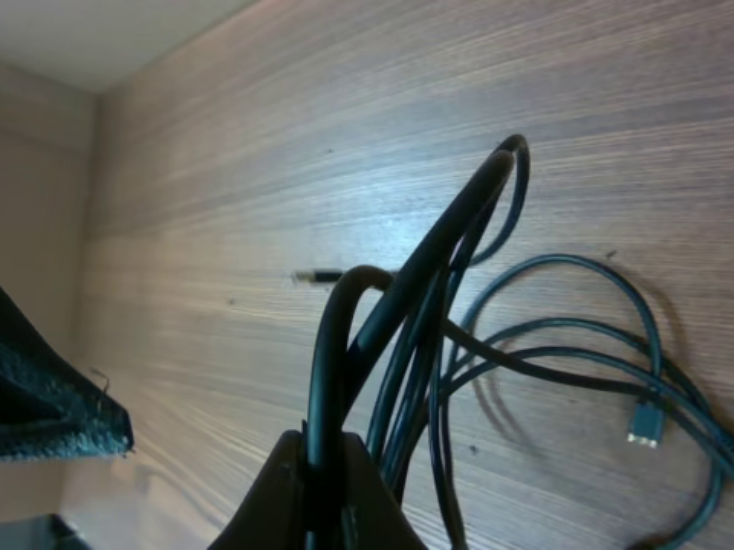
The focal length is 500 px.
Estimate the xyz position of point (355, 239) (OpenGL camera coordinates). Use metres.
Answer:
(-0.012, 0.033, -0.454)

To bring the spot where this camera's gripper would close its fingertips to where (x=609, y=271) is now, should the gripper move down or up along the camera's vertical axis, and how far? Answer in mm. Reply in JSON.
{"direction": "up", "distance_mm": 37}

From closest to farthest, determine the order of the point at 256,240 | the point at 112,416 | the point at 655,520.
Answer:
the point at 112,416 < the point at 655,520 < the point at 256,240

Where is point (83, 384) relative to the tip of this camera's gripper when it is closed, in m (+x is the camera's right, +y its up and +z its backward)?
(-0.076, 0.002, -0.046)

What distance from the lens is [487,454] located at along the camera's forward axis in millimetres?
360

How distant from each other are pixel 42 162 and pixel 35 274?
197mm

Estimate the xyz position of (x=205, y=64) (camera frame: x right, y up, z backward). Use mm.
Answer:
(-217, 282, -645)

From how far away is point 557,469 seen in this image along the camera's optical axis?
12.97 inches

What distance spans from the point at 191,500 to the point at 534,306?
480 mm

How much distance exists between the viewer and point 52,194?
0.836m

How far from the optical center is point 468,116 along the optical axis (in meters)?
0.391

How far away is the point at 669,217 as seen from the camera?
0.302m

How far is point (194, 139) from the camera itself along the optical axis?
64.8 centimetres

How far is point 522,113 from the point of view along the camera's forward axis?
1.191 ft

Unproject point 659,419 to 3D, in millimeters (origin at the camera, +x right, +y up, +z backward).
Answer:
(164, -82, -294)

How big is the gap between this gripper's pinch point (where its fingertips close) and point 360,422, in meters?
0.349

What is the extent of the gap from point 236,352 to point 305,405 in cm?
12.4

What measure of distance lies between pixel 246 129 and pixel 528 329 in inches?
15.67

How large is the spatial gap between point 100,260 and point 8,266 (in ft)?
0.486

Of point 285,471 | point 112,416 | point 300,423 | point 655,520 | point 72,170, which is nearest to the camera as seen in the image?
point 285,471

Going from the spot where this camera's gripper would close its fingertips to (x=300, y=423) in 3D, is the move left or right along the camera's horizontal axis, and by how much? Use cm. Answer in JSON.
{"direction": "left", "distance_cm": 5.7}

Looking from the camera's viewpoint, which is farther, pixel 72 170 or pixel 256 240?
pixel 72 170

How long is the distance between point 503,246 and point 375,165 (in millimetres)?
144

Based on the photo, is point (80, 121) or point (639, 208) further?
point (80, 121)

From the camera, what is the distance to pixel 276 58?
54.8cm

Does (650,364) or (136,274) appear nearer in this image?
(650,364)

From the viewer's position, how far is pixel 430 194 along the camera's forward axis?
0.406m
